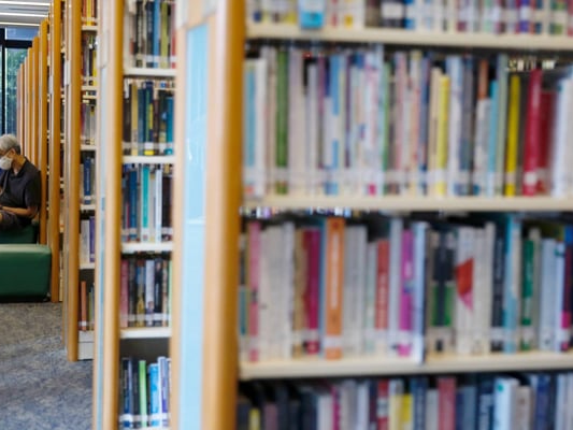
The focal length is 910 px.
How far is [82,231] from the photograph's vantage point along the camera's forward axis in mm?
5341

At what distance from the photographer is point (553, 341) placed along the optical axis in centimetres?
223

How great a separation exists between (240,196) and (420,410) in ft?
2.31

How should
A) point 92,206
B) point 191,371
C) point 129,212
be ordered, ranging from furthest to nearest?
point 92,206 > point 129,212 > point 191,371

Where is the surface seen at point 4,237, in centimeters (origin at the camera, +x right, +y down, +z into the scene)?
(-232, 18, 757)

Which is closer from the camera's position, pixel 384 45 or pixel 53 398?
pixel 384 45

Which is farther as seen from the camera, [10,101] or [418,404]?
[10,101]

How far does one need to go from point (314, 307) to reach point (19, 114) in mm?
12560

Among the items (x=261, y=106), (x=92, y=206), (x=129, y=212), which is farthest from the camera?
(x=92, y=206)

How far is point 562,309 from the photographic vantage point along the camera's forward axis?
2217 millimetres

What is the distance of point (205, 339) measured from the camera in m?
2.11

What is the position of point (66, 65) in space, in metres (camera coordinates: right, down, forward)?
(-1.38, -0.94, 5.75)

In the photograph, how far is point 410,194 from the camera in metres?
2.12

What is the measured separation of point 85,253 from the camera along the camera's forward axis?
5.36m

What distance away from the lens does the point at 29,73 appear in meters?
10.7

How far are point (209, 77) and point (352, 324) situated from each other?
25.6 inches

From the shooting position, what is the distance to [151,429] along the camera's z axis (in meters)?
3.79

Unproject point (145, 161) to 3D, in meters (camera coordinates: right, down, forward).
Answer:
(-0.59, -0.22, 3.80)

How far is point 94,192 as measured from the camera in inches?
210

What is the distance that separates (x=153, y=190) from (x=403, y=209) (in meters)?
2.00

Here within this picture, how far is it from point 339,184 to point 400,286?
0.29 metres

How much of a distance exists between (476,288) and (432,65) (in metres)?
0.54
